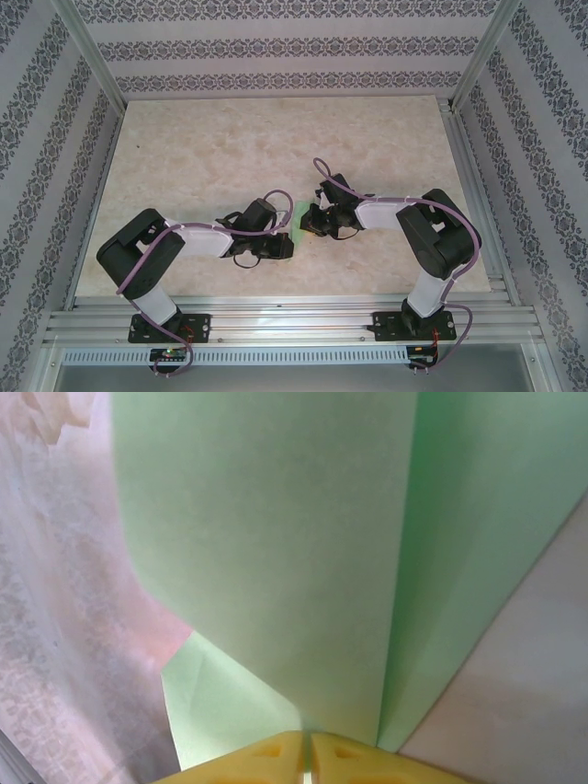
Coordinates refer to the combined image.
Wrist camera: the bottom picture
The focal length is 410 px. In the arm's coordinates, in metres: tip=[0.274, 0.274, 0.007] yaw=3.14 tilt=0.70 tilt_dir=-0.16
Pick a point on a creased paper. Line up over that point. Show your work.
Creased paper: pixel (279, 530)
Spot straight below the gripper: (312, 749)
Offset right in the picture: about -0.006 m
Offset up in the picture: about 0.050 m
Picture right, in the arm's axes = (cos(yaw), sin(yaw)) = (cos(3.14), sin(3.14)) = (-1.000, 0.002)
Picture up, in the arm's axes = (-sin(yaw), cos(yaw)) = (-0.002, -1.000)
Move = offset right * picture right + offset up * picture up = -0.006 * (-1.000, 0.002) + 0.050 * (-0.002, -1.000) = (0.006, -0.050) m
Goal = tip + move = (0.274, 0.274) + (0.006, -0.050) = (0.280, 0.224) m
Distance to move = sqrt(0.006^2 + (-0.050)^2) = 0.050 m
Lined up to begin with (within 0.02 m)? 0.050 >= 0.02, so no
